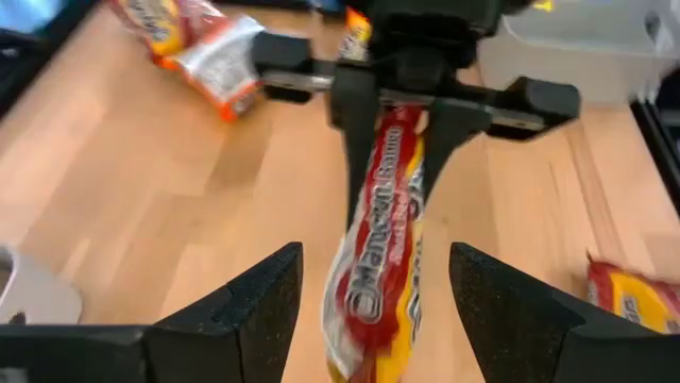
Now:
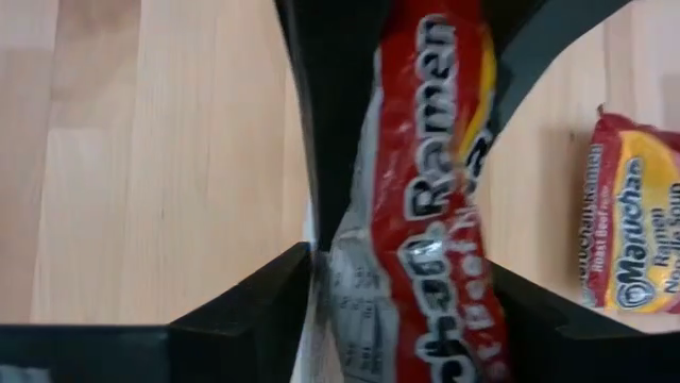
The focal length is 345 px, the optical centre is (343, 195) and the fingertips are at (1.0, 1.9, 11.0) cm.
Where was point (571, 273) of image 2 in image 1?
out of view
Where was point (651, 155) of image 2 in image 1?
[643, 296]
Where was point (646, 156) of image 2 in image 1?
[639, 297]
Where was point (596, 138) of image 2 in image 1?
[591, 277]
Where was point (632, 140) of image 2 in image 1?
[623, 283]
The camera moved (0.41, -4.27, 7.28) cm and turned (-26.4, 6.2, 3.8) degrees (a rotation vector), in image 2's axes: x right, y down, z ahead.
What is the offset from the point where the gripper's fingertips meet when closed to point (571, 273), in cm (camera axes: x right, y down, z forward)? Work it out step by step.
Match in image 1: out of view, so can't triangulate
Estimated depth: about 24.2 cm
Right of the camera: about 16.2 cm
Down from the camera: about 5.6 cm
Offset = (right, down, depth) - fingertips = (16.2, 5.6, 24.2) - (1.0, 1.9, 11.0) = (15.2, 3.7, 13.2) cm
Between the fingers? no
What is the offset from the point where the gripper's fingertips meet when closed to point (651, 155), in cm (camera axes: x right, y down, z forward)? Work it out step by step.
Match in image 1: (643, 296)
Lens distortion: small
With the camera's turn undone = (643, 296) rotated by (26.4, -6.2, -3.8) degrees = (580, 115)
Parallax in x = 580 - 651 = -71 px
Pixels from centre = 580 - 343 = 237 px
Depth = (focal length * move right - pixels from centre * move ahead) / parallax = (345 * 0.41 - 237 * 7.28) / (-71) = (141.45 - 1725.36) / (-71) = -1583.91 / (-71) = 22.3 cm
Right of the camera: about 20.2 cm
Down from the camera: about -2.6 cm
Offset = (right, down, depth) - fingertips = (20.2, -2.6, 22.3) - (1.0, 1.9, 11.0) = (19.2, -4.5, 11.3) cm
Between the fingers? no
